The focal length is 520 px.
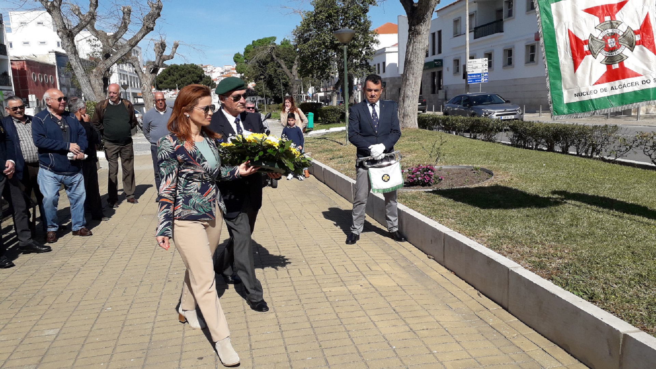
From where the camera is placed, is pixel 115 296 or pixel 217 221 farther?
pixel 115 296

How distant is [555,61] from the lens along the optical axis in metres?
5.53

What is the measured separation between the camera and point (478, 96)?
23.6 metres

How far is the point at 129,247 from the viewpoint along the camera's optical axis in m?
6.66

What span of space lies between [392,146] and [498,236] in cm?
168

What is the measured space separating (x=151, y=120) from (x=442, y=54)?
145 feet

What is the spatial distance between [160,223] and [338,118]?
28.4 meters

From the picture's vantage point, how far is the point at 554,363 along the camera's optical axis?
3.49 meters

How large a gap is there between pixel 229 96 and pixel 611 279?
3.34 metres

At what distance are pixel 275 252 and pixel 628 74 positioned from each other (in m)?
4.23

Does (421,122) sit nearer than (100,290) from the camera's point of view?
No

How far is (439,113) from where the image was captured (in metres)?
40.2

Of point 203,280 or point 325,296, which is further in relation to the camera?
point 325,296

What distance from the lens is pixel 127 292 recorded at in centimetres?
500

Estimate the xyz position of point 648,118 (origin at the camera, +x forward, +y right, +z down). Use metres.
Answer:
(24.08, 14.72, -3.03)

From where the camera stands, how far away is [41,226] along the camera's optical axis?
26.3 feet

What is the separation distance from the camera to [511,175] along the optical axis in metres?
8.73

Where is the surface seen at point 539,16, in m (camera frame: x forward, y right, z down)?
(5.49, 2.22, -1.75)

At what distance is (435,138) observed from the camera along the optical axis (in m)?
15.0

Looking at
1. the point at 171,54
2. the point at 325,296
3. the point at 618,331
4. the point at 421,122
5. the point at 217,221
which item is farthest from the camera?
the point at 171,54

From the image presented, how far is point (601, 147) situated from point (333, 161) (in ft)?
19.2

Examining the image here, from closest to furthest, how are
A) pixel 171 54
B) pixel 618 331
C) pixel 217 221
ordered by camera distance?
pixel 618 331
pixel 217 221
pixel 171 54

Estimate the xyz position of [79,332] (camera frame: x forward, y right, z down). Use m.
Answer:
(4.15, -1.97, 1.17)
